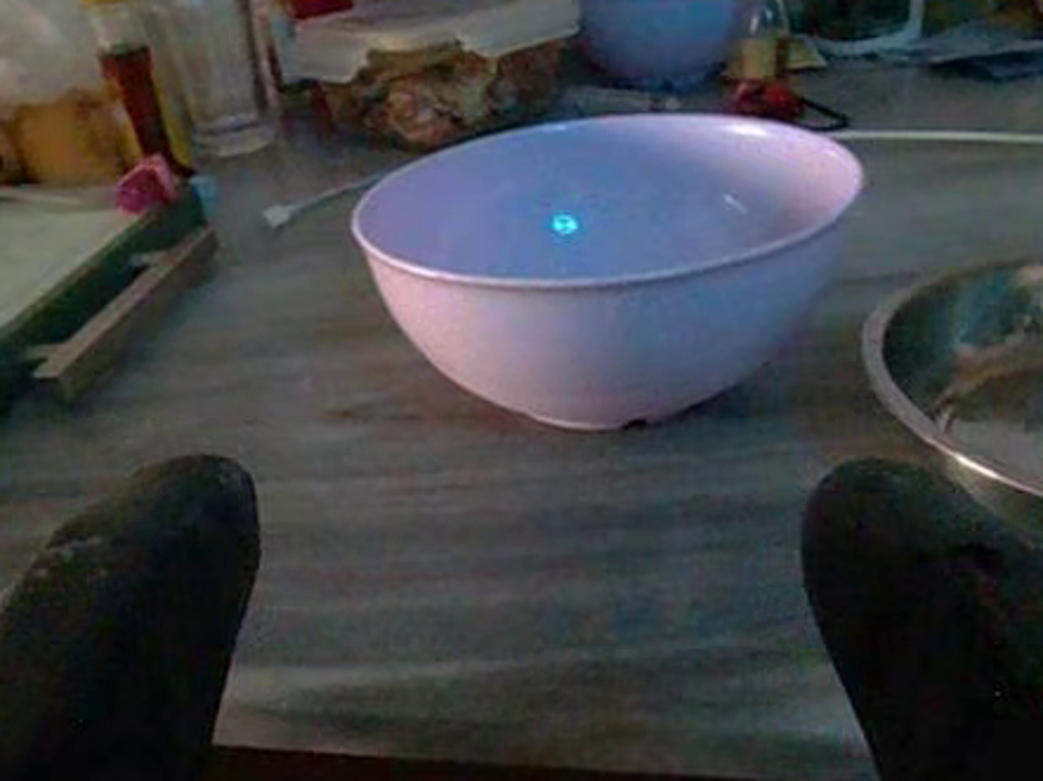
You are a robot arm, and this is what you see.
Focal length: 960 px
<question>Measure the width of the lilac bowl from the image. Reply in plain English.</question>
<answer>My estimate is 11.2 centimeters.</answer>
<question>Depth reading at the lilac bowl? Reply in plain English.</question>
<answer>Looks like 31.0 centimeters.</answer>
